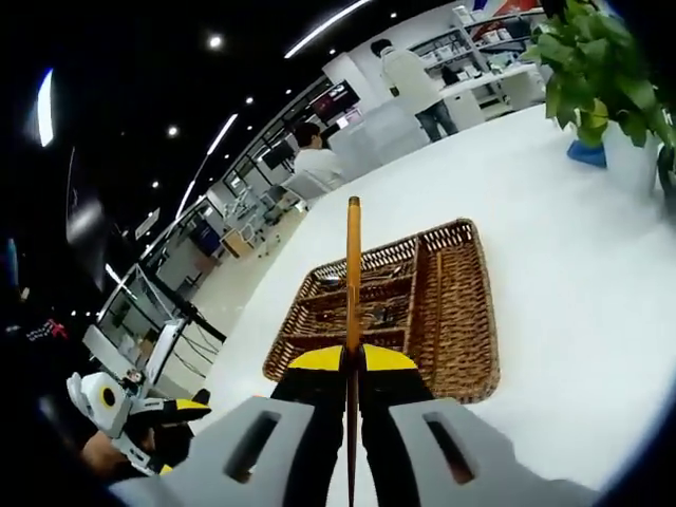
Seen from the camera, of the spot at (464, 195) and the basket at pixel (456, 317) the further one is the spot at (464, 195).
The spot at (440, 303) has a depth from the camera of 0.286 m.
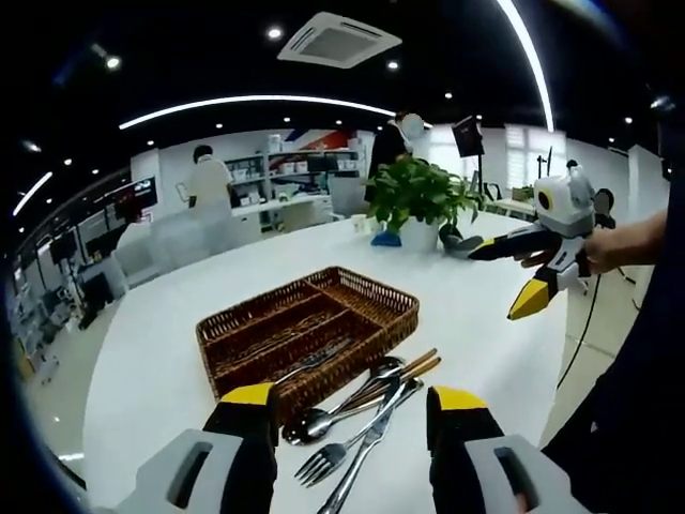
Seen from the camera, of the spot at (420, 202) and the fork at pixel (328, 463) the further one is the spot at (420, 202).
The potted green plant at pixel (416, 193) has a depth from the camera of 0.632 m.
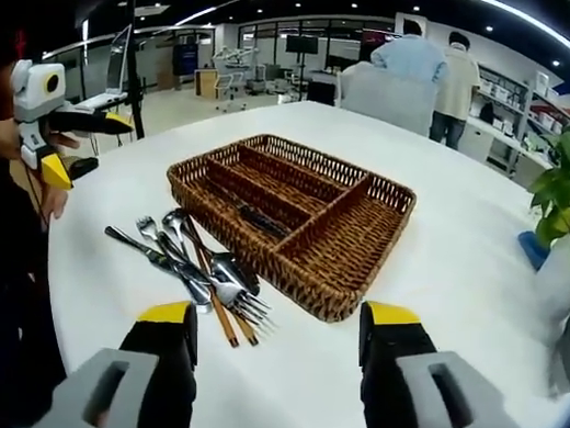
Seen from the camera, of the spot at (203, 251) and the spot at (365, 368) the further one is the spot at (203, 251).
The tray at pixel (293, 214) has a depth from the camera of 0.317 m.
